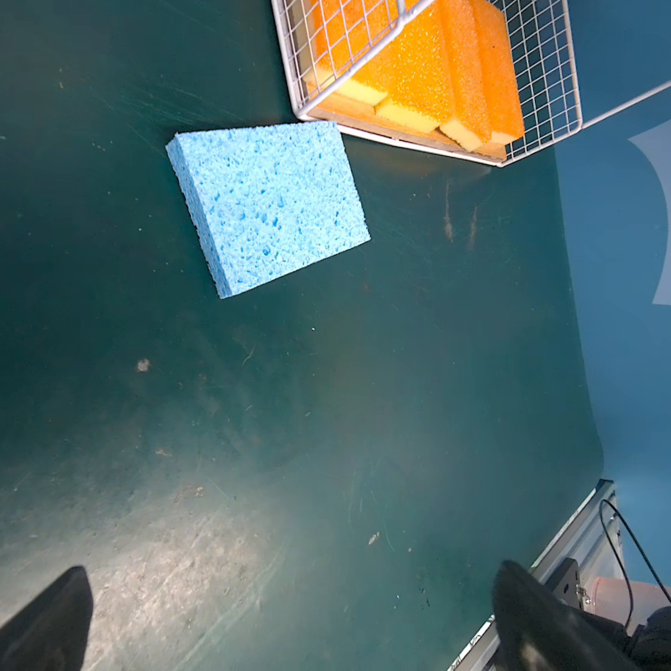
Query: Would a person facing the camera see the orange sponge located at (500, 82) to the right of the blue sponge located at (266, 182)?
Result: no
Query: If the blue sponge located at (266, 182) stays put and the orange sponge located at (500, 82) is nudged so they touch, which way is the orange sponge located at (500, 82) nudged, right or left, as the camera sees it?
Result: left
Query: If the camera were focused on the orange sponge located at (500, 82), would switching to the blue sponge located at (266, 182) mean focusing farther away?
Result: no
